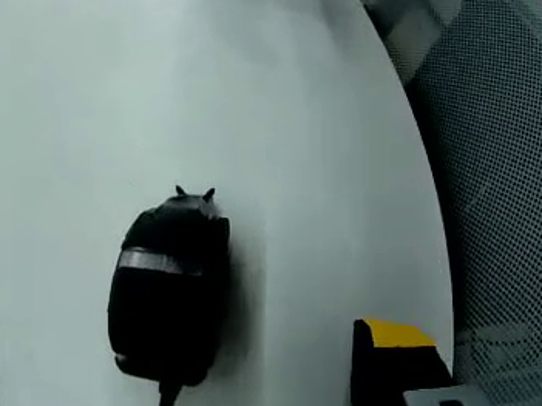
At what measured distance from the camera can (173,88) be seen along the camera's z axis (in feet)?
0.837

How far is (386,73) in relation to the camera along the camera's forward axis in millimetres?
294

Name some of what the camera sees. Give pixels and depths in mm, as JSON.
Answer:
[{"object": "white counter", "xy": [87, 76], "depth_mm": 252}]

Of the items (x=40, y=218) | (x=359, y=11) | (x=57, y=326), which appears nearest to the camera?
(x=57, y=326)

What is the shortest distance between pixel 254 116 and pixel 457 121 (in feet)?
0.642

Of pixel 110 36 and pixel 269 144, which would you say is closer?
pixel 269 144

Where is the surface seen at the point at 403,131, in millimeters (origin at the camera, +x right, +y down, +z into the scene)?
(119, -58, 267)

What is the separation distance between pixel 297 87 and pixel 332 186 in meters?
0.094

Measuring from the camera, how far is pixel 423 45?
0.298m

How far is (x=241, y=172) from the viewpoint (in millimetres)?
233

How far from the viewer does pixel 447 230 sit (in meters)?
0.269

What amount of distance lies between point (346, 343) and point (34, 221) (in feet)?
0.771

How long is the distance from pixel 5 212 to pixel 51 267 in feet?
0.220

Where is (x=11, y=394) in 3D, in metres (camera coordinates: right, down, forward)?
(-0.160, 0.139, 0.141)

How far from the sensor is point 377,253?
8.79 inches

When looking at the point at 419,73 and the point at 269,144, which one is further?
the point at 419,73

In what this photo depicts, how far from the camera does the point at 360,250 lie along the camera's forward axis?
0.729 feet

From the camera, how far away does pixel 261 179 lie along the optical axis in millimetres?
232
